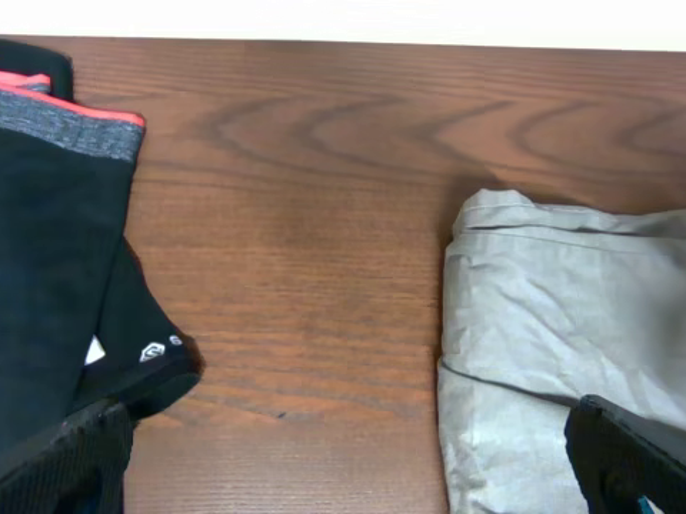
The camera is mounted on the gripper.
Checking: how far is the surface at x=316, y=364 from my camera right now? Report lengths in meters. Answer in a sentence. Seen from the camera, the surface at x=316, y=364 lies at a depth of 0.371 meters.
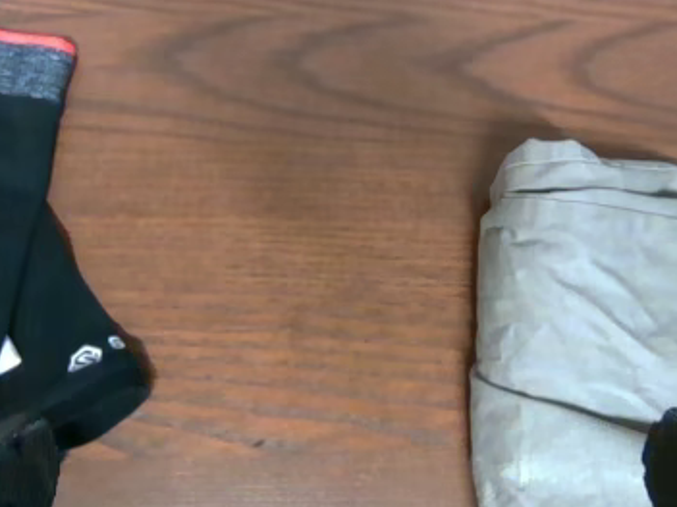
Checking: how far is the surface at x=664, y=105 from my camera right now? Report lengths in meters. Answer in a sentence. Seen from the camera, the surface at x=664, y=105 lies at a depth of 0.433 meters.
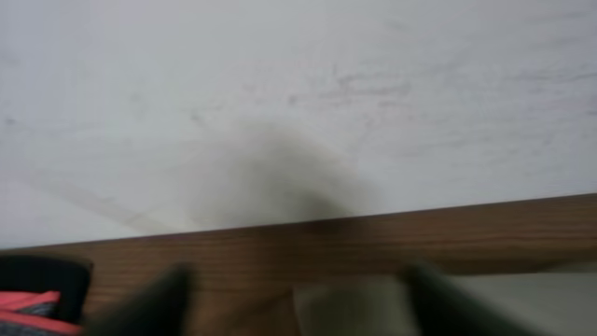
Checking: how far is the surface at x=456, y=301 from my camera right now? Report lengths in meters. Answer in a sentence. Seen from the camera, the surface at x=456, y=301 lies at a depth of 0.069 meters.
